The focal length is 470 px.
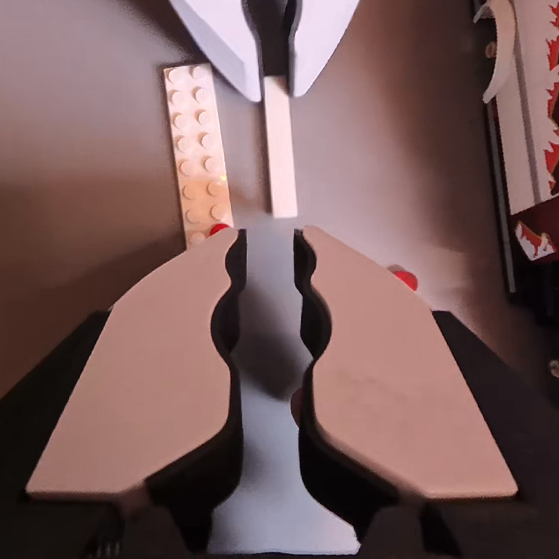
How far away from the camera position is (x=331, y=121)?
16.2cm

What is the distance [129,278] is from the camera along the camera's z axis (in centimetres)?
15.5

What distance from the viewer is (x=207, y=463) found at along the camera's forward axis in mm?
70

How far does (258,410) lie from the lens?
0.501 ft

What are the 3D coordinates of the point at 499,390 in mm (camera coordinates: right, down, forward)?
(36, 18, 80)

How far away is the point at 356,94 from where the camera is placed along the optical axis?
0.163m

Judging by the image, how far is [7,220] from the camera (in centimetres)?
15.5

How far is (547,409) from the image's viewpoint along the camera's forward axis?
76mm

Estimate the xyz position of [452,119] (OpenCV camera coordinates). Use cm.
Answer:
(5.9, -5.5, 16.3)

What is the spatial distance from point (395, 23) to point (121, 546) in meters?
0.174

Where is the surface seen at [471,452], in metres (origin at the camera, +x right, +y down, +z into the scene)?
(0.027, 0.025, 0.070)

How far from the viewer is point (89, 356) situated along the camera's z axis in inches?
3.31

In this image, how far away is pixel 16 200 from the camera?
0.511 ft
